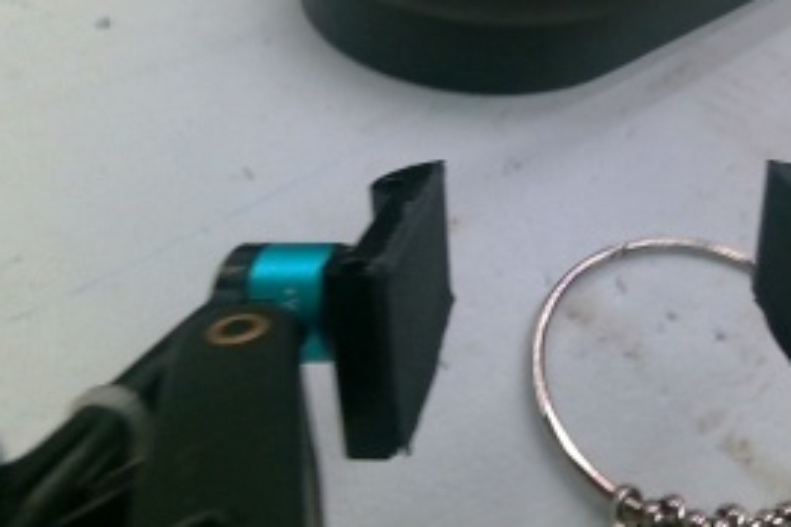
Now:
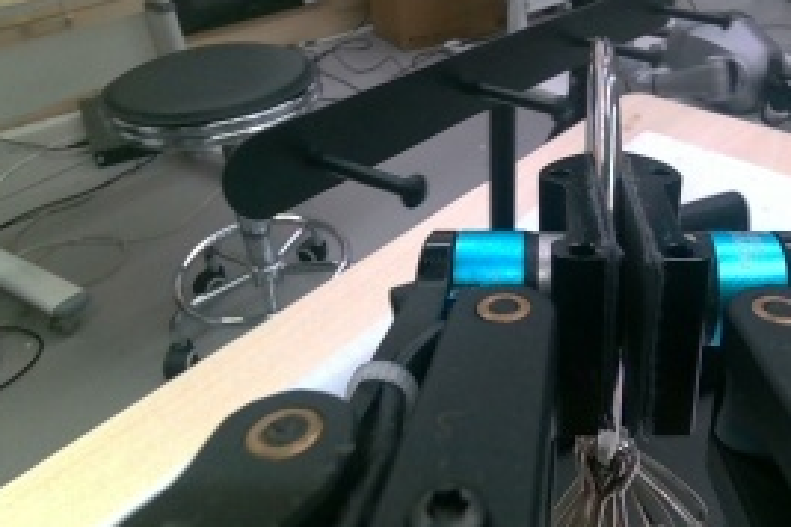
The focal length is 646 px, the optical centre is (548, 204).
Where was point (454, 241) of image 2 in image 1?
on the gripper
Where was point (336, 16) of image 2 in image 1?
out of view
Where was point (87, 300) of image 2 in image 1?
out of view
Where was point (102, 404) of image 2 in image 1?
hidden
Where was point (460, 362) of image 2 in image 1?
on the gripper
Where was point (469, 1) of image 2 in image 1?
out of view
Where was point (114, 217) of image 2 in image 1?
out of view
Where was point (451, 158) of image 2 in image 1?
out of view
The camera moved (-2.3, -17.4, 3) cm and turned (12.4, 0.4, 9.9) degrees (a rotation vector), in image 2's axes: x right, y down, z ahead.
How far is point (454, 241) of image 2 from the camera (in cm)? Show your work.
Match in image 1: it moves with the camera, so can't triangulate
Depth by eye ≈ 9.0 cm
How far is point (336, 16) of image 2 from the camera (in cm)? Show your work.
Match in image 1: out of view, so can't triangulate
Depth by eye ≈ 260.8 cm
